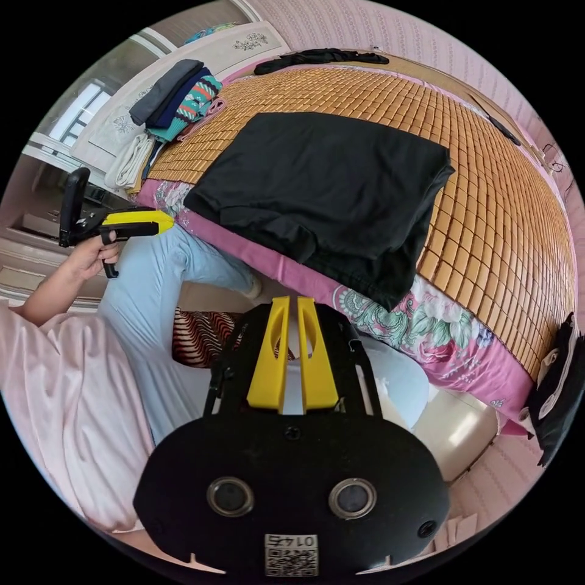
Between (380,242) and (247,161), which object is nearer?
(380,242)

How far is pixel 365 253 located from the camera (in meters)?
0.219

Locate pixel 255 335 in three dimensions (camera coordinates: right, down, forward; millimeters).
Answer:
(-20, 20, 86)

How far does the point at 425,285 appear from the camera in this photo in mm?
204

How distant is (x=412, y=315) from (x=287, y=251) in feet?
0.698

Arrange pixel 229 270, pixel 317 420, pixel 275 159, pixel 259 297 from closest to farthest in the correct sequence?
pixel 317 420 < pixel 275 159 < pixel 229 270 < pixel 259 297

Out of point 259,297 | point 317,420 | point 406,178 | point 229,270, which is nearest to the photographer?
point 317,420

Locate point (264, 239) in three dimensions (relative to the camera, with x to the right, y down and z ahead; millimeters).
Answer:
(-51, -100, 282)

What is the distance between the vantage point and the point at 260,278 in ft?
2.837

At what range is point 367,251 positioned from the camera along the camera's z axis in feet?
0.715

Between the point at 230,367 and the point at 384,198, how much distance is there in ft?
0.962

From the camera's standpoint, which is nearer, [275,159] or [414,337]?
[414,337]

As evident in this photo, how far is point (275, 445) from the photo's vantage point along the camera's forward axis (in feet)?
0.131

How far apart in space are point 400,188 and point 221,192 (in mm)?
350

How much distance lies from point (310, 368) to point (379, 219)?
0.788ft

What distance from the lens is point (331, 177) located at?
247mm

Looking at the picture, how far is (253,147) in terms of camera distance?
0.305m

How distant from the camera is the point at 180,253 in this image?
41.2 cm

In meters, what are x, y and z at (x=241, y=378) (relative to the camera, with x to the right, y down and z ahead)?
(-0.022, 0.034, 0.065)

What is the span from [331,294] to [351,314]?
0.045 meters

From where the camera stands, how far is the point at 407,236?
201 mm

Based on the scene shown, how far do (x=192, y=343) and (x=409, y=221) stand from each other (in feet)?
1.545
